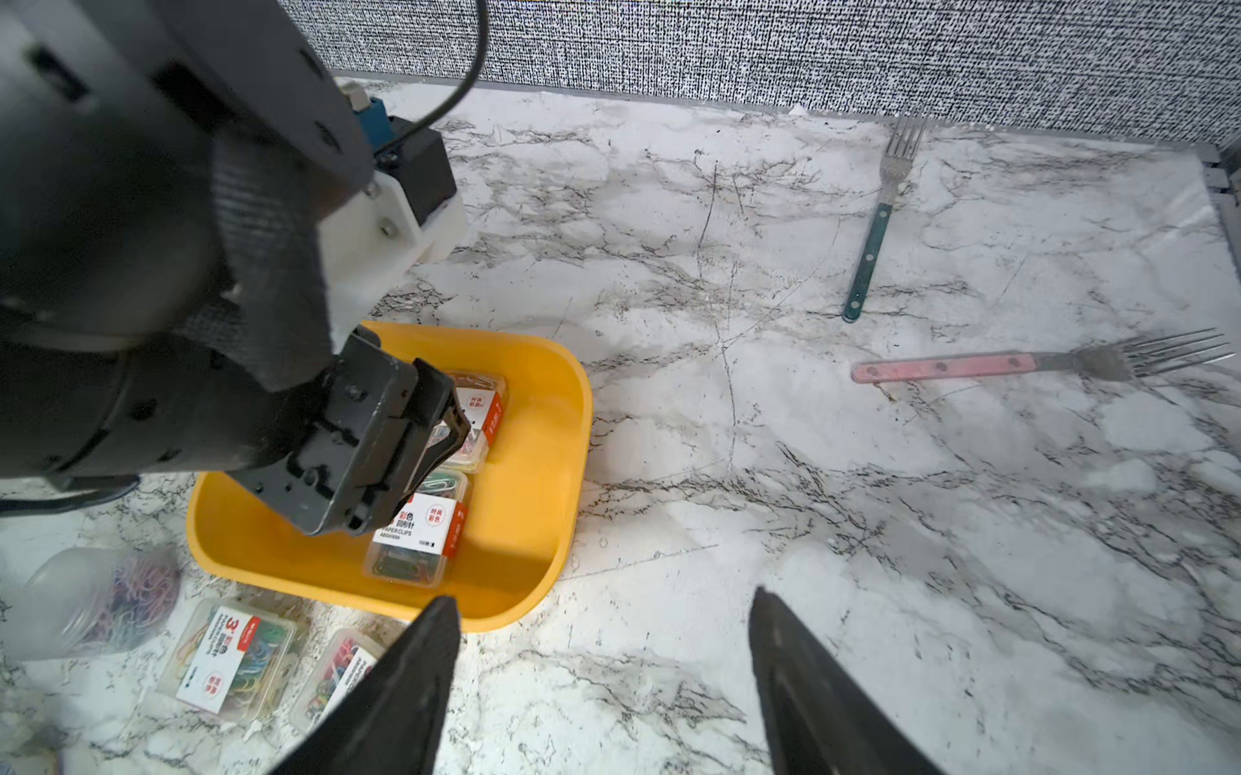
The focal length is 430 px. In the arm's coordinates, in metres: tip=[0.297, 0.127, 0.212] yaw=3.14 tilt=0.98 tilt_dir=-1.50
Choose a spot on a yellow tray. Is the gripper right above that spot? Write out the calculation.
Yellow tray: pixel (247, 547)
Spot straight below the gripper: (640, 633)
Offset right in the picture ≈ -0.256 m
Offset up in the picture ≈ 0.045 m
Picture right, in the arm's axes = (cos(yaw), sin(yaw)) = (cos(3.14), sin(3.14)) = (-1.000, 0.002)
Picture up, in the arm's axes = (-sin(yaw), cos(yaw)) = (-0.002, -1.000)
Move = offset right * picture right + offset up * picture up = -0.256 * (-1.000, 0.002) + 0.045 * (-0.002, -1.000) = (0.256, -0.046) m
Target = tip + move = (0.297, 0.127) + (0.256, -0.046) = (0.553, 0.081) m
Length of the move = sqrt(0.256^2 + (-0.046)^2) = 0.260 m
Lined up (within 0.02 m)? 0.260 >= 0.02, so no
